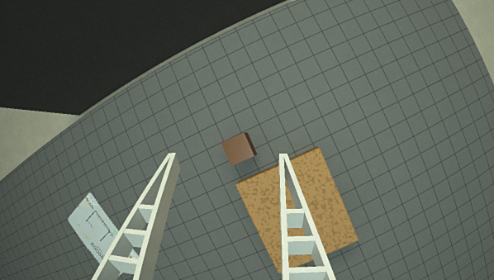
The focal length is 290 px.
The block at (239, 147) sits 23.0 cm from the camera.
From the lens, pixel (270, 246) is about 22.3 cm away.
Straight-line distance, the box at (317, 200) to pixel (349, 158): 5.0 cm.
